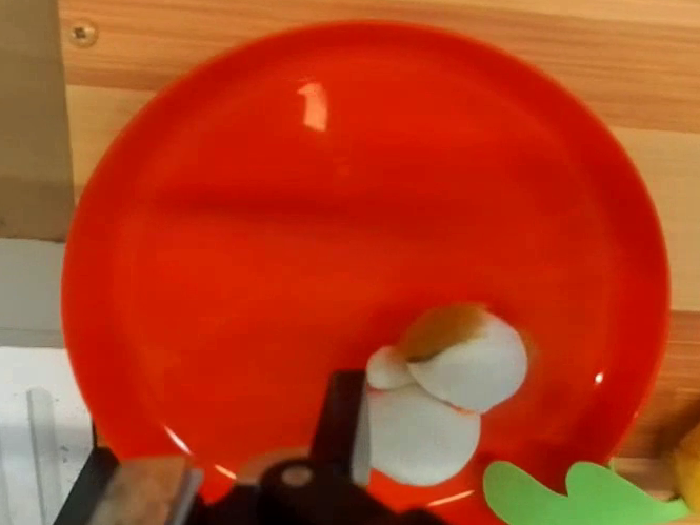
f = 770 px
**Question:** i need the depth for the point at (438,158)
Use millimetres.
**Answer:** 232

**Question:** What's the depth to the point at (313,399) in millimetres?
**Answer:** 263

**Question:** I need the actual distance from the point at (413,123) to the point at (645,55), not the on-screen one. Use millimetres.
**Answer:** 70

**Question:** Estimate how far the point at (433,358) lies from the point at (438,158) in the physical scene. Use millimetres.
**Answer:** 62

